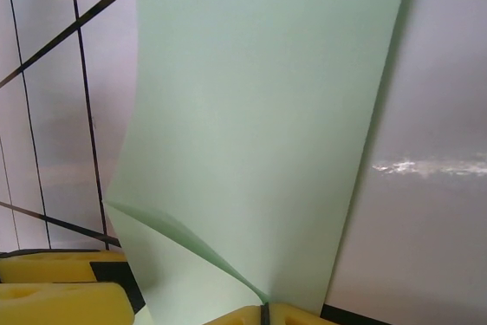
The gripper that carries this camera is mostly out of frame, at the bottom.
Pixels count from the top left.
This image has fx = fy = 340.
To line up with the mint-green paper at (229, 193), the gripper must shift left.
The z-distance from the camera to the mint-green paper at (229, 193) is 100 mm.
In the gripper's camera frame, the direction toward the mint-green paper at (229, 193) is up.
